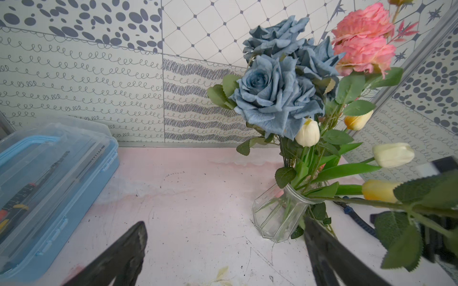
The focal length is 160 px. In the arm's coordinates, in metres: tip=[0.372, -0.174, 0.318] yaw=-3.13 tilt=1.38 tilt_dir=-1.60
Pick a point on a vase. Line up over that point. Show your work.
Vase: at (280, 206)
Spot straight below the gripper: below the picture
Offset right in the picture ≈ 0.162 m
Offset up in the picture ≈ 0.142 m
Picture right, in the arm's axes = (cos(yaw), sin(yaw)) = (cos(-3.13), sin(-3.13)) = (-1.000, -0.012)
Picture up, in the arm's axes = (-sin(yaw), cos(yaw)) = (0.012, -1.000)
Move = offset right * picture right + offset up * picture up = 0.162 * (-1.000, -0.012) + 0.142 * (0.012, -1.000) = (-0.160, -0.144) m
Goal = tip + move = (0.372, -0.174) + (-0.160, -0.144) = (0.212, -0.318) m
Length of the move = sqrt((-0.160)^2 + (-0.144)^2) = 0.215 m
Lined up before the move (within 0.02 m)? 0.215 >= 0.02, so no
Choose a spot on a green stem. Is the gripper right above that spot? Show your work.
Green stem: at (387, 205)
Spot straight below the gripper: below the picture
Offset right in the picture ≈ 0.152 m
Offset up in the picture ≈ 0.036 m
Picture right, in the arm's axes = (cos(yaw), sin(yaw)) = (cos(-3.13), sin(-3.13)) = (-1.000, -0.012)
Picture up, in the arm's axes = (-sin(yaw), cos(yaw)) = (0.012, -1.000)
Move = offset right * picture right + offset up * picture up = 0.152 * (-1.000, -0.012) + 0.036 * (0.012, -1.000) = (-0.152, -0.038) m
Goal = tip + move = (0.372, -0.174) + (-0.152, -0.038) = (0.220, -0.212) m
Length of the move = sqrt((-0.152)^2 + (-0.038)^2) = 0.157 m
Lined up (within 0.02 m)? 0.157 >= 0.02, so no
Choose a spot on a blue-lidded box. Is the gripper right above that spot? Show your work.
Blue-lidded box: at (59, 161)
Spot straight below the gripper: below the picture
Offset right in the picture ≈ -0.299 m
Offset up in the picture ≈ 0.184 m
Picture right, in the arm's axes = (cos(yaw), sin(yaw)) = (cos(-3.13), sin(-3.13)) = (-1.000, -0.012)
Picture up, in the arm's axes = (-sin(yaw), cos(yaw)) = (0.012, -1.000)
Move = offset right * picture right + offset up * picture up = -0.299 * (-1.000, -0.012) + 0.184 * (0.012, -1.000) = (0.301, -0.180) m
Goal = tip + move = (0.372, -0.174) + (0.301, -0.180) = (0.673, -0.354) m
Length of the move = sqrt(0.301^2 + (-0.180)^2) = 0.351 m
Lined up (within 0.02 m)? 0.351 >= 0.02, so no
